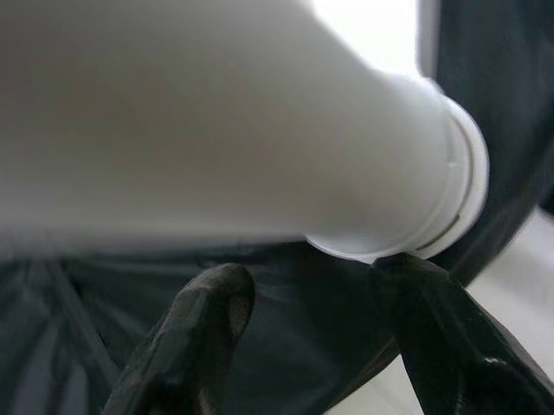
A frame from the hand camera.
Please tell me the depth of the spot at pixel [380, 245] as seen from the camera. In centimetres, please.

Approx. 9.4 centimetres

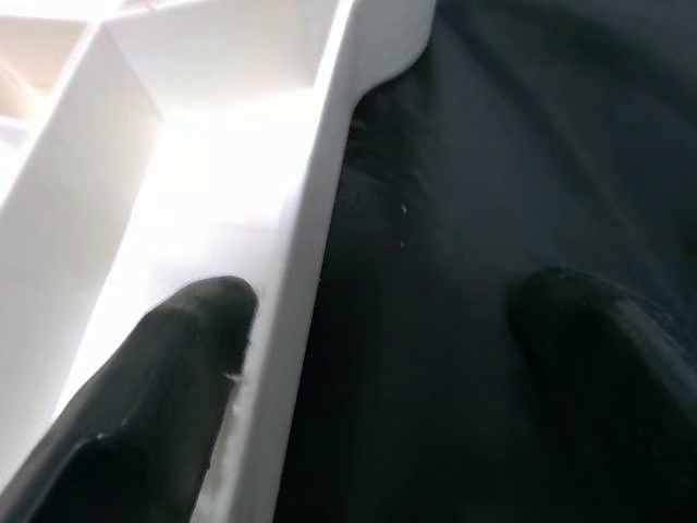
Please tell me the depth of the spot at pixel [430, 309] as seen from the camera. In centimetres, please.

Approx. 10.6 centimetres

